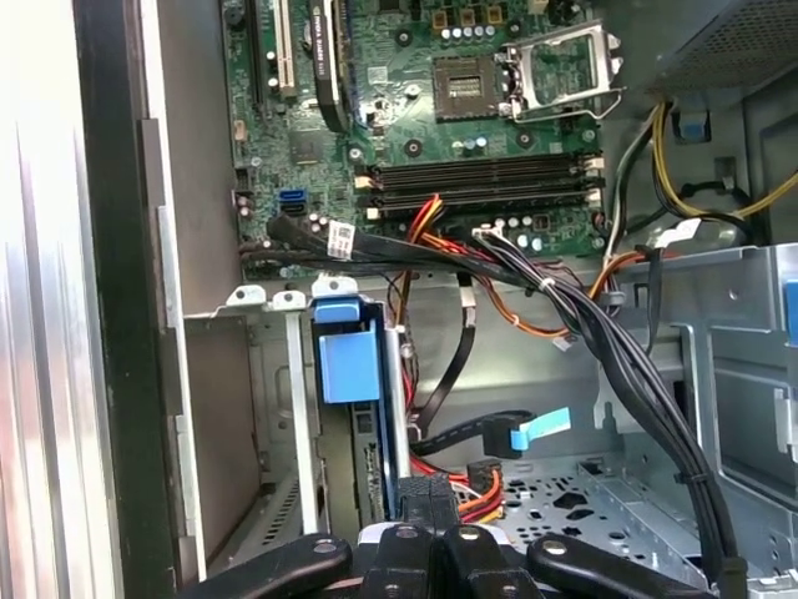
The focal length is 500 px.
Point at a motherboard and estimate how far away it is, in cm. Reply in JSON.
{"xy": [369, 105], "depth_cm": 32.8}
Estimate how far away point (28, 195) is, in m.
0.344
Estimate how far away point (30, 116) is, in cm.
34.3
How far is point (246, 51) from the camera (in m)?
0.330
